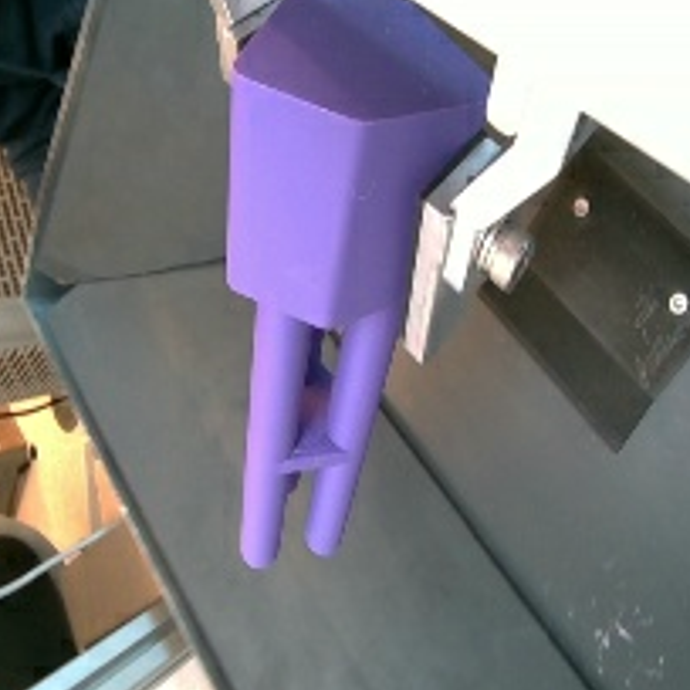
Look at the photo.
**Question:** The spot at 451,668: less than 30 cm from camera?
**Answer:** no

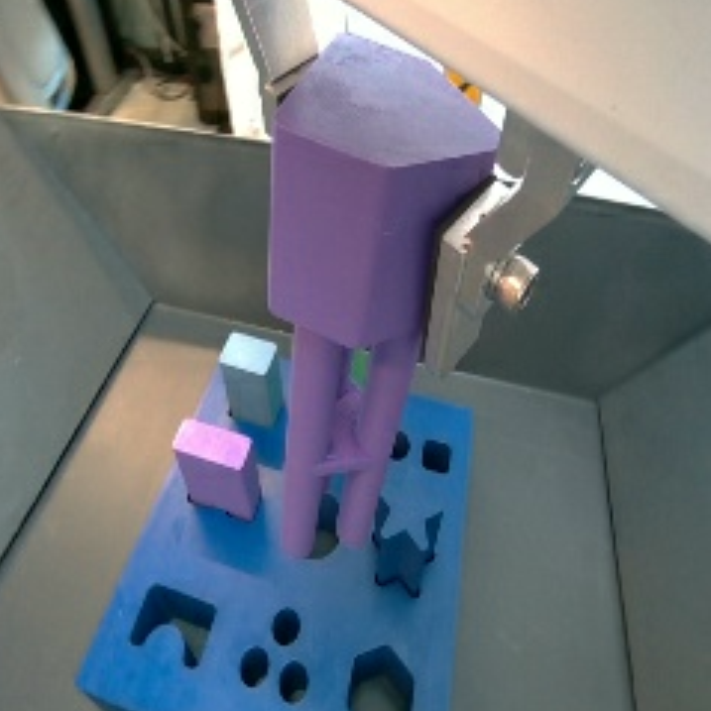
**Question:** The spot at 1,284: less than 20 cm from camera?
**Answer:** no

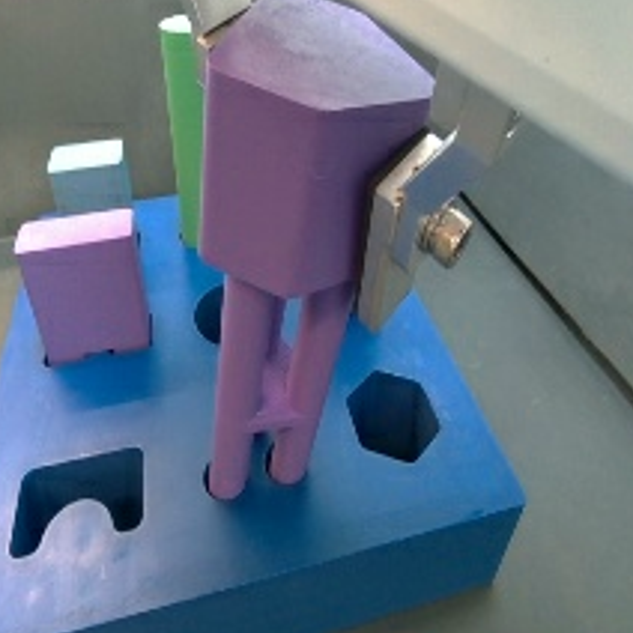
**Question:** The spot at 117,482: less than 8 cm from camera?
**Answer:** no

